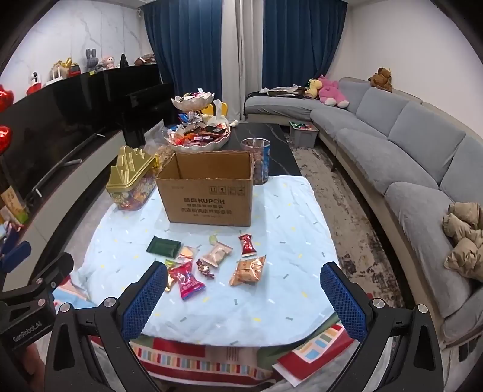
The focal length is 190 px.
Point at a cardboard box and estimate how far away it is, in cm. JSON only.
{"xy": [208, 193], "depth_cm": 42.4}
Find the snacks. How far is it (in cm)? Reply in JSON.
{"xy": [211, 262], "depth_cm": 40.0}
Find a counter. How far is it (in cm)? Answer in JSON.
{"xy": [286, 271], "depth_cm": 39.3}
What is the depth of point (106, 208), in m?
1.18
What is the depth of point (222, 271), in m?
0.40
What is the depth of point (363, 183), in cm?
99.1
